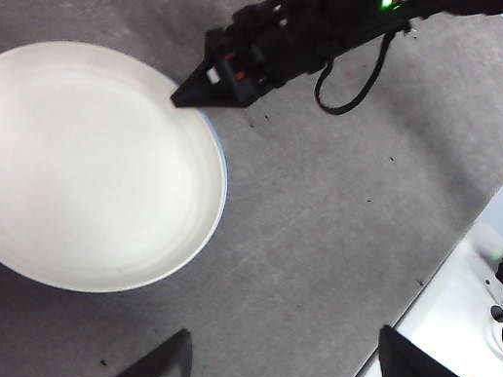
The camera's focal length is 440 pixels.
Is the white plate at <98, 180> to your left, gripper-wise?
Yes
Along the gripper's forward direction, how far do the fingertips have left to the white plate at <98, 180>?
23.0 cm
